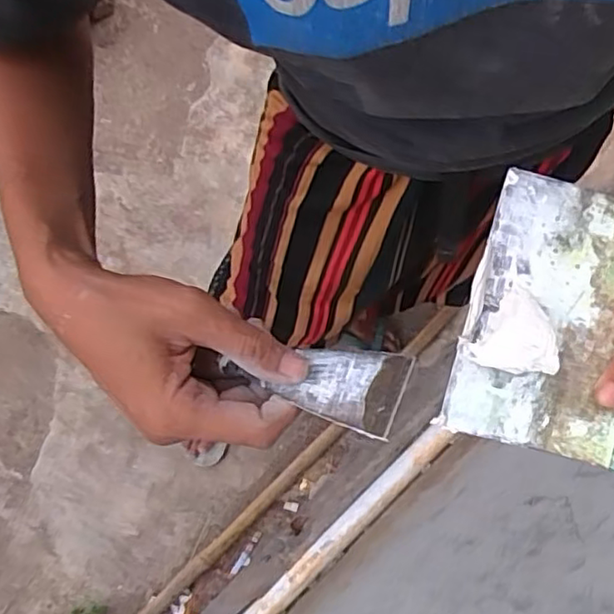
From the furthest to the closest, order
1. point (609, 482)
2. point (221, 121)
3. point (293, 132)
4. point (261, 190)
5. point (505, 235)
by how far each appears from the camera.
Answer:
point (221, 121)
point (261, 190)
point (293, 132)
point (609, 482)
point (505, 235)

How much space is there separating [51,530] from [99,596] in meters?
0.157

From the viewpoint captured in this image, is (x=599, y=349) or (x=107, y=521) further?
(x=107, y=521)

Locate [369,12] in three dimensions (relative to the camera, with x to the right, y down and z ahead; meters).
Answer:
(0.026, -0.122, 0.259)

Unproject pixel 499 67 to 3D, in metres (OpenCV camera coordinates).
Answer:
(0.093, -0.115, 0.297)

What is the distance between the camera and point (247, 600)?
1130mm

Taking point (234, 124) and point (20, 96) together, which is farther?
point (234, 124)

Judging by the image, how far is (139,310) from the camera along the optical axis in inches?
11.13

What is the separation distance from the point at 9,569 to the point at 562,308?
1.247 meters

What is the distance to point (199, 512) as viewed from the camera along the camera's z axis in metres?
1.214

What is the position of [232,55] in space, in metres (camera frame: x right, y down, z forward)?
(-0.172, -0.587, 1.482)

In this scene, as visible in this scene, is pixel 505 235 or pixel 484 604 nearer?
pixel 505 235

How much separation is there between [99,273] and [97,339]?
33 mm

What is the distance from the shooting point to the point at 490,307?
0.905ft

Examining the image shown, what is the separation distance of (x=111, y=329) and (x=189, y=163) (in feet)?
3.861

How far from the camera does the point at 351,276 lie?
0.711 meters

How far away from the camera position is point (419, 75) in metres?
0.301

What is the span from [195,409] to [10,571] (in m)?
1.144

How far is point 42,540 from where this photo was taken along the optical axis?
1223mm

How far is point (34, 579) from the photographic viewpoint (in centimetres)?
120.0

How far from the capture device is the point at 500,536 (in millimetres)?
570

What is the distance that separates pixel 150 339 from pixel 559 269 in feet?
0.598

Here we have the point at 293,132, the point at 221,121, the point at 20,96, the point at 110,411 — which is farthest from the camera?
the point at 221,121
